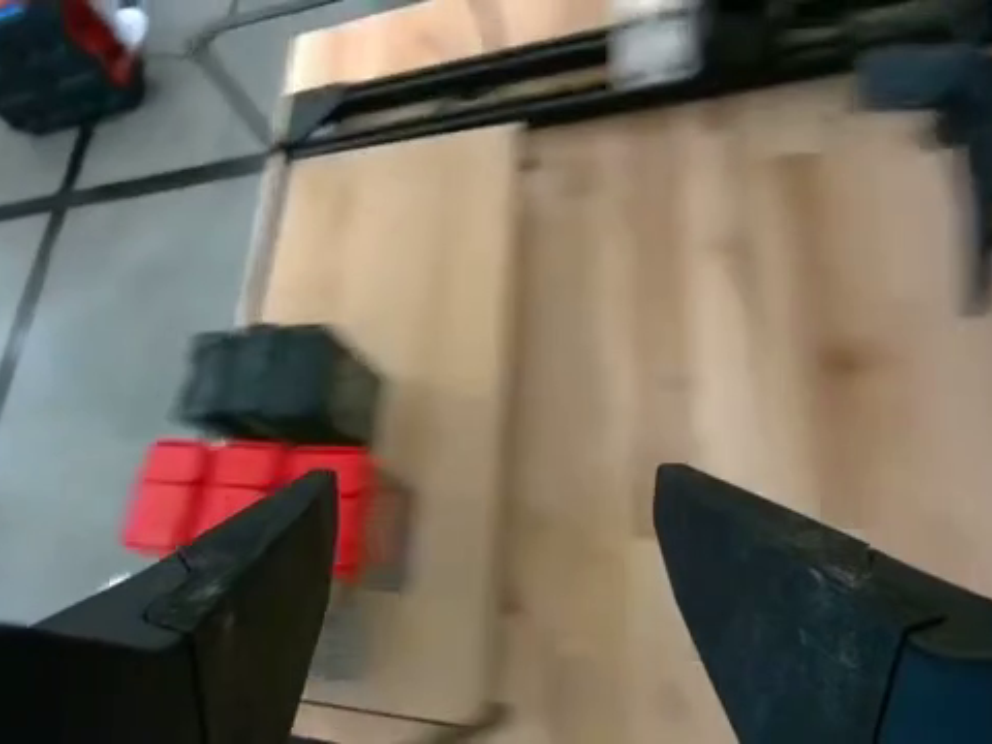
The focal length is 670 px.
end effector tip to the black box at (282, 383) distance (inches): 11.0
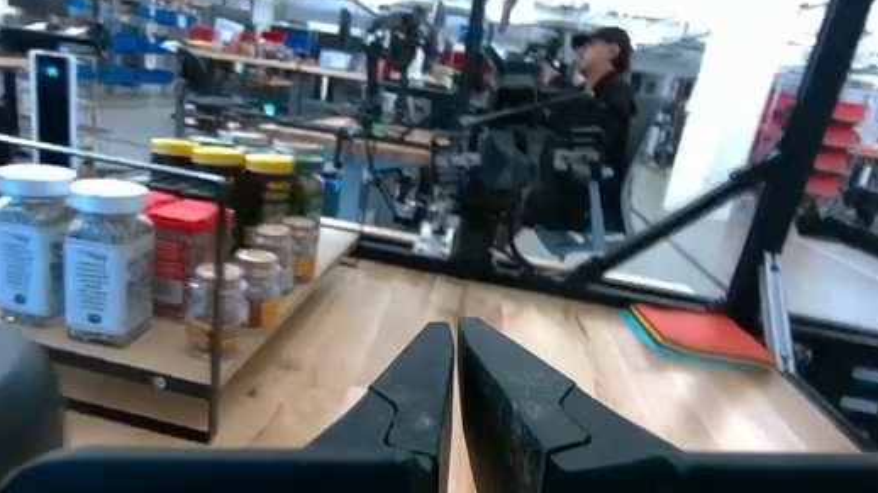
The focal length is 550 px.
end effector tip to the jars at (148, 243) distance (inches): 13.0
